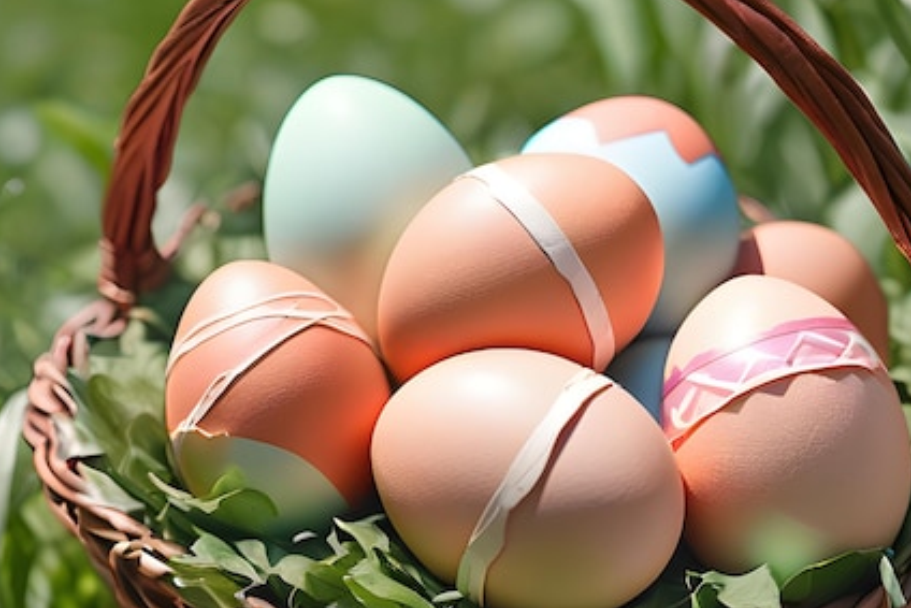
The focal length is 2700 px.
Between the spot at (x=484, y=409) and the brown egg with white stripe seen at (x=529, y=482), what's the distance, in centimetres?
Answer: Around 1.8 cm.
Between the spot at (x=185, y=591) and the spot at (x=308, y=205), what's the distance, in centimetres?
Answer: Around 9.2 cm.
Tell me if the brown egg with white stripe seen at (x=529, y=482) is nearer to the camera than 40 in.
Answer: yes
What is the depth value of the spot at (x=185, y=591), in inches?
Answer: I'd say 19.5 in.
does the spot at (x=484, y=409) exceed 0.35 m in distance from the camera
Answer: yes
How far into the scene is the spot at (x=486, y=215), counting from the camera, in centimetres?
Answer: Estimated at 51.0 cm.
